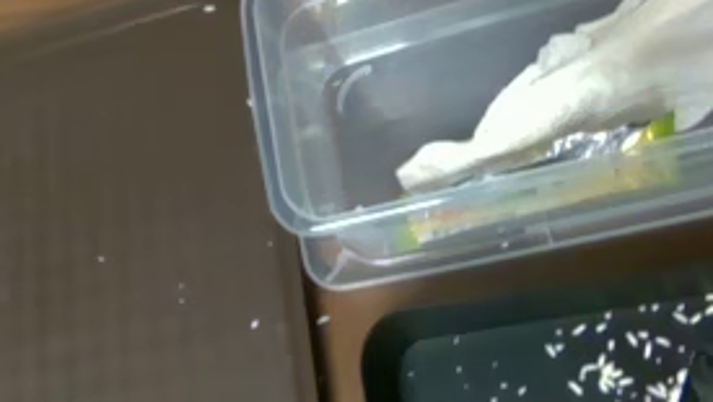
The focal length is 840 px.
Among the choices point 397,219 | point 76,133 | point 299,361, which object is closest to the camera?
point 397,219

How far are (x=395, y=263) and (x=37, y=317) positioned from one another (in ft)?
0.684

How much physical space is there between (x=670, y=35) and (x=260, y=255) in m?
0.229

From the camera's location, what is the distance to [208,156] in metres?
0.475

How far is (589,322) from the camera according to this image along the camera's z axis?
16.00 inches

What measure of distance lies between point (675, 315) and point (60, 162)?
0.342 meters

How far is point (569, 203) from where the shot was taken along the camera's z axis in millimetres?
401

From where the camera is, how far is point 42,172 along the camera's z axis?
499mm

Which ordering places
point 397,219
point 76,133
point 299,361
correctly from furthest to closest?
point 76,133 > point 299,361 > point 397,219

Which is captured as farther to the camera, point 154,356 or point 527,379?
point 154,356

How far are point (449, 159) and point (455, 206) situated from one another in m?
0.044

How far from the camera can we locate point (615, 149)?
363 millimetres

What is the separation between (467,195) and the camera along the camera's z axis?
376mm

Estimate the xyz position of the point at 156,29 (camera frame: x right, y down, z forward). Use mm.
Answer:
(-125, -107, 507)

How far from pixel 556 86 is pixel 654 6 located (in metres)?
0.063

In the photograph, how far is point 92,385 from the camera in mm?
454

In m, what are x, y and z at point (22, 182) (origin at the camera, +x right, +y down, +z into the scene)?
(-0.206, -0.011, 0.500)

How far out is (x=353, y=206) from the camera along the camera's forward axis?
0.444m

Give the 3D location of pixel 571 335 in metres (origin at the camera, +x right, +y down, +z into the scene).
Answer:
(0.096, 0.060, 0.407)

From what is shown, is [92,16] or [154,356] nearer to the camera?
[154,356]

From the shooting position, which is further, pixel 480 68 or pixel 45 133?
pixel 45 133

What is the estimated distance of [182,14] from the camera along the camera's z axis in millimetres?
505

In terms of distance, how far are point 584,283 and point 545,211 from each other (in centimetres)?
3.9
